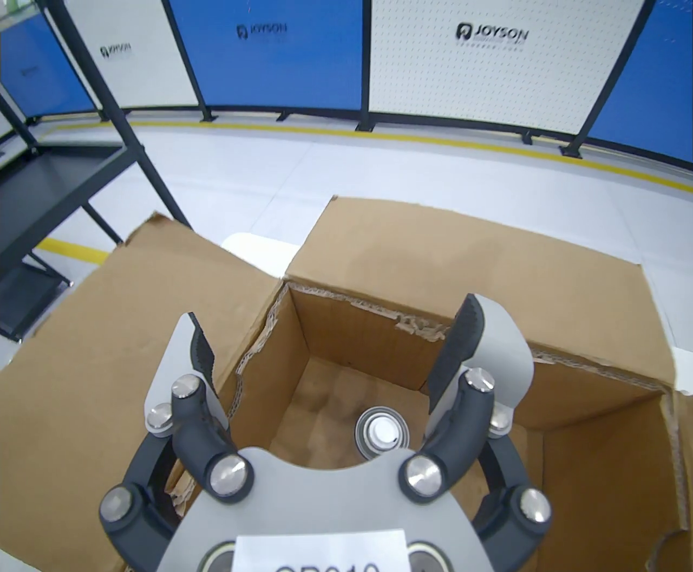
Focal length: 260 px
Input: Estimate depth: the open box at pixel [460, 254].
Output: 0.8 ft
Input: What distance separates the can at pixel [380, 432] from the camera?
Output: 0.7 ft
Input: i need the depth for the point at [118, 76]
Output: 7.1 ft
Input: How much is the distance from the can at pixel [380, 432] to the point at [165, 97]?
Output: 10.4 ft
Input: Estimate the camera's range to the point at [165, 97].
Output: 7.4 ft
